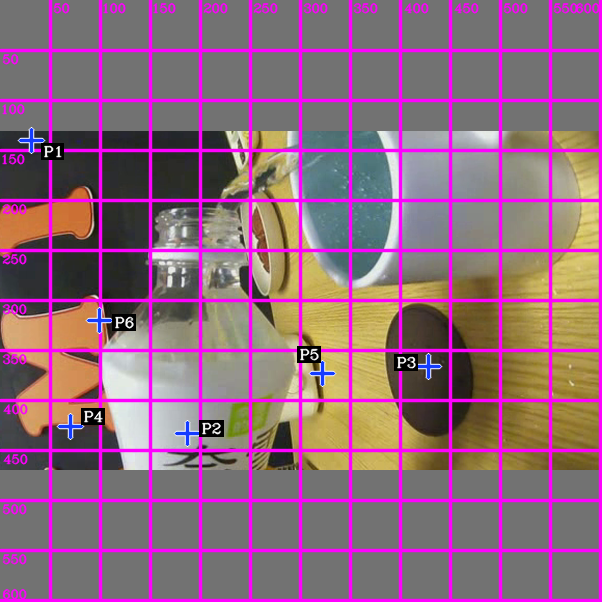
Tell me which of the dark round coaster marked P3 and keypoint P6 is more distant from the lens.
keypoint P6
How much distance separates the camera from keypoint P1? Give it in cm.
63cm
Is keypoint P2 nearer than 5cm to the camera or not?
no
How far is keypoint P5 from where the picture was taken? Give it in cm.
43cm
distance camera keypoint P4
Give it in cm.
60cm
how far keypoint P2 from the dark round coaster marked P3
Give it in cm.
18cm
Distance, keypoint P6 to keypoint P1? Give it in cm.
66cm
